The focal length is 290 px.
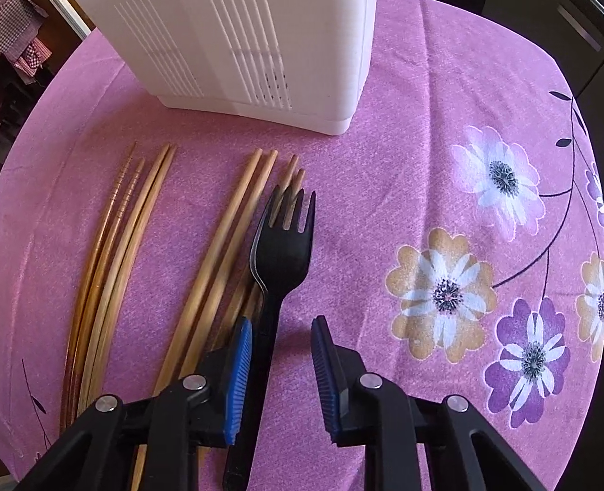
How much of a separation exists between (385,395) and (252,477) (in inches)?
3.88

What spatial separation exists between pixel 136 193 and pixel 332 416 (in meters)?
0.163

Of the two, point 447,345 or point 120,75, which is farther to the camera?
point 120,75

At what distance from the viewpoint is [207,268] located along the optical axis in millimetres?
138

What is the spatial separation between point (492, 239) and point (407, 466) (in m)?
0.129

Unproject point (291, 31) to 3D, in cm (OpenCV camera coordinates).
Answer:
(-0.2, -8.1, 8.8)

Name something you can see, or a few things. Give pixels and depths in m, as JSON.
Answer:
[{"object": "black plastic fork", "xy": [275, 267], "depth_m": 0.130}, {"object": "holder", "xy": [261, 27], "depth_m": 0.088}, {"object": "pink flowered cloth", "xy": [445, 211], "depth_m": 0.139}]

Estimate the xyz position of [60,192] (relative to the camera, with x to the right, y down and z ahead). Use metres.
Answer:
(-0.188, -0.045, 0.167)

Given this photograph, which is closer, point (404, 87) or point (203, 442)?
point (203, 442)

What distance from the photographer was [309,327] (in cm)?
13.1

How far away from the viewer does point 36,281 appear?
150 mm

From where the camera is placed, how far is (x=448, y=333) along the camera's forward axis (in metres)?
0.124

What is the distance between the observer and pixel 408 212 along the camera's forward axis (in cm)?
14.2

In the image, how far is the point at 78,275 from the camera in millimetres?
148

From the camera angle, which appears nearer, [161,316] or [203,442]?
[203,442]

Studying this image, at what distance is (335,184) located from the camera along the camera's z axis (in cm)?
14.8

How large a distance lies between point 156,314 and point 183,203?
0.208 feet

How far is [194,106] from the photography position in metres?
0.163
